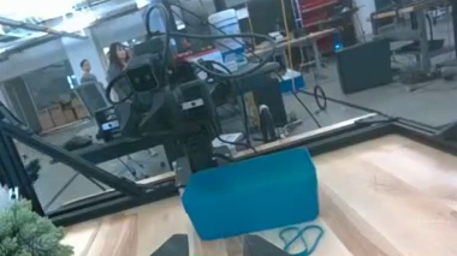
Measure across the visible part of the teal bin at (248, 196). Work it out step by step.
Actual size: about 17.3 cm
Opposite edges: (186, 210), (317, 181)
Size in the image = sqrt((317 - 186)^2 + (210 - 181)^2) = 134 px
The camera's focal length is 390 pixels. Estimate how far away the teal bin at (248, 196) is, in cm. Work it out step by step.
Distance = focal length * actual size / size in the image = 390 * 17.3 / 134 = 50.4 cm
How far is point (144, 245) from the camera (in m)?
0.59
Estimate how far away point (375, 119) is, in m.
0.78
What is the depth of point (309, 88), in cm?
442.4
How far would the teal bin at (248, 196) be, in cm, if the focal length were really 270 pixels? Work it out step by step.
Distance = focal length * actual size / size in the image = 270 * 17.3 / 134 = 34.9 cm
